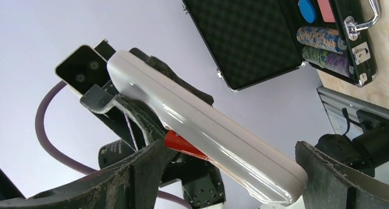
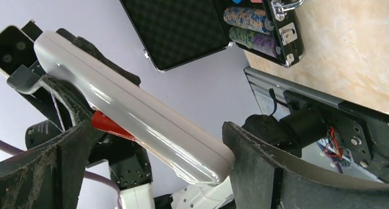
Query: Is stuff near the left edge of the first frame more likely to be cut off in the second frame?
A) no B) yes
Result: B) yes
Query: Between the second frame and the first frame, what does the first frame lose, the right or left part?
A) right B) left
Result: A) right
